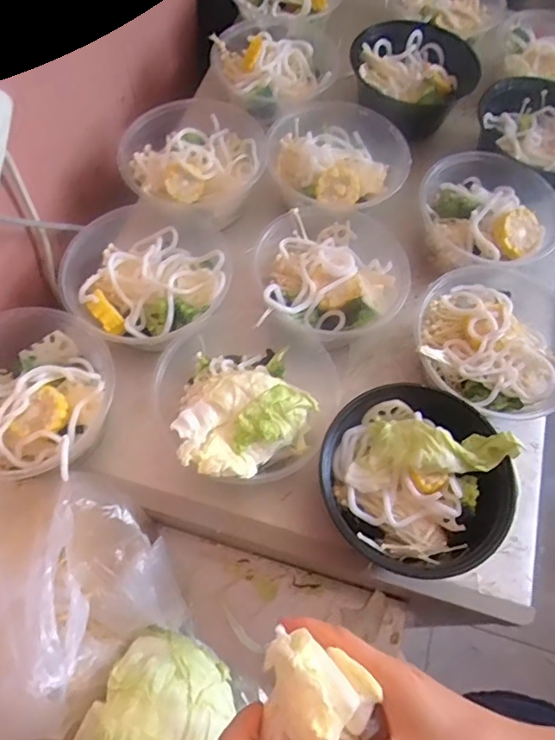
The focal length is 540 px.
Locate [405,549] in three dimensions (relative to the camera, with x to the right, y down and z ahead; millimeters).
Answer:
(112, 158, 478)

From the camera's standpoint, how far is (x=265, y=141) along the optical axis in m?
0.655

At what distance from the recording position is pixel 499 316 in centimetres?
55.5

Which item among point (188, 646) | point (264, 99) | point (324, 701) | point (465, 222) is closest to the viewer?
point (324, 701)

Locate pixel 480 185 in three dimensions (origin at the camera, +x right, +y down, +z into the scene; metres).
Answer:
(0.254, -0.231, 0.681)

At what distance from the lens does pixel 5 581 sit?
1.297 feet

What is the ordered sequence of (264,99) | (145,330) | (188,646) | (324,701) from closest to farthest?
1. (324,701)
2. (188,646)
3. (145,330)
4. (264,99)

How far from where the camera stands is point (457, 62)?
2.504 ft

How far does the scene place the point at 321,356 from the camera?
52.2cm

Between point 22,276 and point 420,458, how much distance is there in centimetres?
47.0

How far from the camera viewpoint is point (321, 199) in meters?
0.635

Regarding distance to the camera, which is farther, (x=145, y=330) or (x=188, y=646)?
(x=145, y=330)

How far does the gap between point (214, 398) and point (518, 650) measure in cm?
126.2

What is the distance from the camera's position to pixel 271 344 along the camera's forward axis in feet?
1.919

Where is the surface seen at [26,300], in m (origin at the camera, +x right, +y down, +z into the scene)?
(-0.287, -0.079, 0.623)

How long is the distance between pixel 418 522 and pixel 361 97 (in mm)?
609

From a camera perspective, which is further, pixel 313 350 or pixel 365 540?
pixel 313 350

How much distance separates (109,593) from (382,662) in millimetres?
240

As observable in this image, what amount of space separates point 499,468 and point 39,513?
407 millimetres

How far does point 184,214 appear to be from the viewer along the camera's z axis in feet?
1.988

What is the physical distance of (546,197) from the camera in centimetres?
64.9

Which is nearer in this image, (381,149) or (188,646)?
(188,646)

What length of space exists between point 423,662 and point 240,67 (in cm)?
129.6
